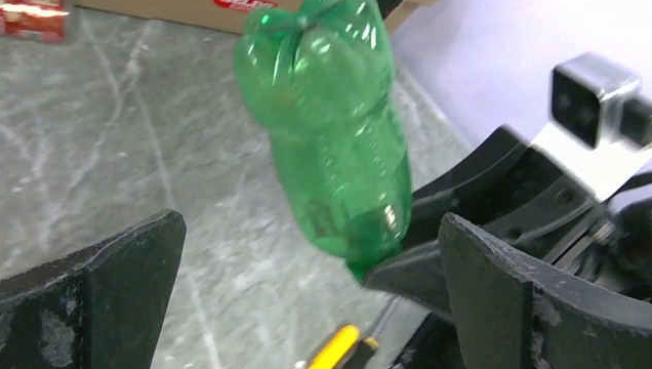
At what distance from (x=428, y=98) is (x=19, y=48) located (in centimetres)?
54.3

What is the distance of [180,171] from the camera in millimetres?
462

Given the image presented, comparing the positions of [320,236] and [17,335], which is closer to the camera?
[17,335]

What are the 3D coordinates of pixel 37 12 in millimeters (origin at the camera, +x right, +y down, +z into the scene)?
(-270, -161, 405)

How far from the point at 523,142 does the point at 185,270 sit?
1.045 ft

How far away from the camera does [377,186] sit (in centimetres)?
18.2

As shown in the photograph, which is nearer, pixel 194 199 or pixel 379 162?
pixel 379 162

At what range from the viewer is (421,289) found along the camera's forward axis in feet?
0.791

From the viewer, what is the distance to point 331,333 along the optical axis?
0.469 m

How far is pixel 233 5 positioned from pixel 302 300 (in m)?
0.343

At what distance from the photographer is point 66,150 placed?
41.7cm

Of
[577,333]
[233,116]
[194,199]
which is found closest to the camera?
[577,333]

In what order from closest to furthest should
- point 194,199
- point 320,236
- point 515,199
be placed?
point 320,236 < point 515,199 < point 194,199

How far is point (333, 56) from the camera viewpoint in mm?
150

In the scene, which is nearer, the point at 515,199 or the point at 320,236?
the point at 320,236

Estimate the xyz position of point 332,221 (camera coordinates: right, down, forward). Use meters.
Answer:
(0.003, 0.016, 0.195)

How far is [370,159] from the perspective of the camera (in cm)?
17.5

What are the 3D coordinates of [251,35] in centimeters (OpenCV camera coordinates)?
(-2.6, -5.2, 15.3)

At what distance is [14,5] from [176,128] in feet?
0.592

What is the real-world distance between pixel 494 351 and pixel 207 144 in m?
0.431

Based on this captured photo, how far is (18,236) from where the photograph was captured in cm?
37.2

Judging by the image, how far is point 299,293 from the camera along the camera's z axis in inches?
18.53

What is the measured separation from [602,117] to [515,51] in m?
0.448
